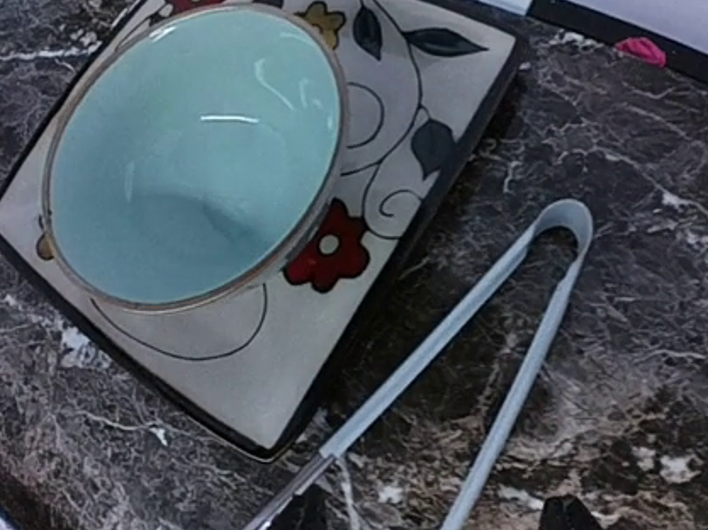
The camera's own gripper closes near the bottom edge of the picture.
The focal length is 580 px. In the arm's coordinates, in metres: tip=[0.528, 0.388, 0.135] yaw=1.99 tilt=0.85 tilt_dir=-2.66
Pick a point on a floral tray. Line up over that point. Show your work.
Floral tray: pixel (247, 359)
Spot straight below the gripper: (456, 493)
Offset right in the image ≈ -0.079 m
Offset up in the image ≈ 0.048 m
Image right, in the arm's axes = (cos(yaw), sin(yaw)) = (cos(1.99), sin(1.99)) = (-0.407, 0.913)
Image up, in the arm's axes = (-sin(yaw), cos(yaw)) = (-0.913, -0.407)
Move = offset right · image right + offset up · image up = -0.079 · (-0.407, 0.913) + 0.048 · (-0.913, -0.407) = (-0.012, -0.092) m
New position = tip + move = (0.528, 0.388) + (-0.012, -0.092) = (0.516, 0.296) m
Length of the move = √((-0.012)² + (-0.092)²) = 0.093 m
Lined up before moving (within 0.02 m)? 0.093 ≥ 0.02, so no
